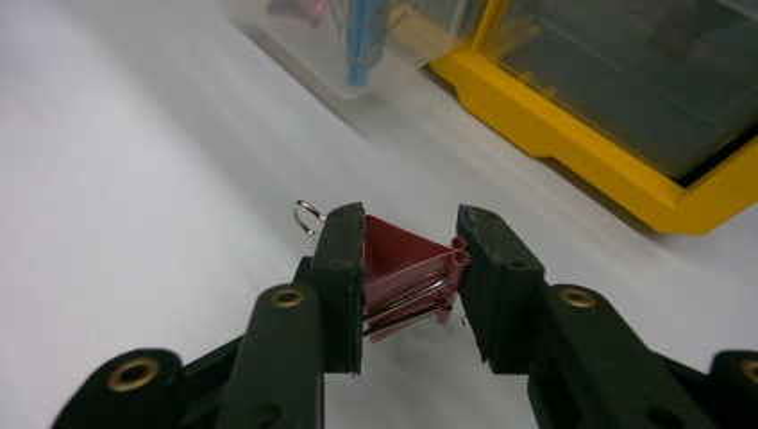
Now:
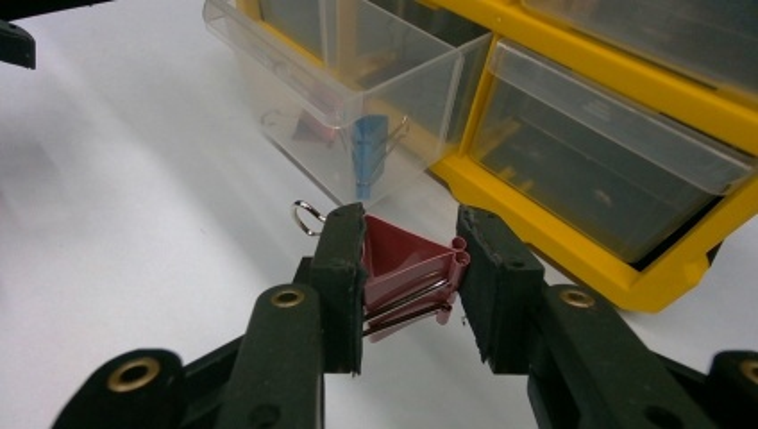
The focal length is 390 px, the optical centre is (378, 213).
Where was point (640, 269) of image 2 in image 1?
[686, 185]
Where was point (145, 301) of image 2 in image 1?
[70, 199]
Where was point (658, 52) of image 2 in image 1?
out of view
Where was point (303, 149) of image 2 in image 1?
[282, 23]
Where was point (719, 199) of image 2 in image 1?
out of view
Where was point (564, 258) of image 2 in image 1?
[594, 172]
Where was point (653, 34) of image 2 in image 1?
out of view
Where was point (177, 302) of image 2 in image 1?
[114, 203]
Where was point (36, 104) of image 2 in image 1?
out of view
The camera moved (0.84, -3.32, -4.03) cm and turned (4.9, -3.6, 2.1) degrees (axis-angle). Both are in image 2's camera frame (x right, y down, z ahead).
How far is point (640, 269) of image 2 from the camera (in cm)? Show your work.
In image 1: (686, 185)
Lens distortion: small
With the camera's turn undone = (686, 185) rotated by (-4.9, 3.6, -2.1) degrees = (726, 206)
Disparity in x = 726 - 640 = 86 px
Pixels from centre = 726 - 378 = 348 px
Depth = (focal length * move right - pixels from centre * move ahead) / disparity = (390 * 0.84 - 348 * (-4.03)) / 86 = (327.6 - (-1402.44)) / 86 = 1730.04 / 86 = 20.1 cm
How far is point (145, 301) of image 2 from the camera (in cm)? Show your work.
In image 1: (70, 199)
Lens distortion: small
With the camera's turn undone = (70, 199) rotated by (-4.9, 3.6, -2.1) degrees = (108, 243)
Disparity in y = 243 - 301 = -58 px
Pixels from centre = 243 - 213 = 30 px
Depth = (focal length * move down - pixels from centre * move ahead) / disparity = (390 * (-3.32) - 30 * (-4.03)) / (-58) = (-1294.8 - (-120.9)) / (-58) = -1173.9 / (-58) = 20.2 cm
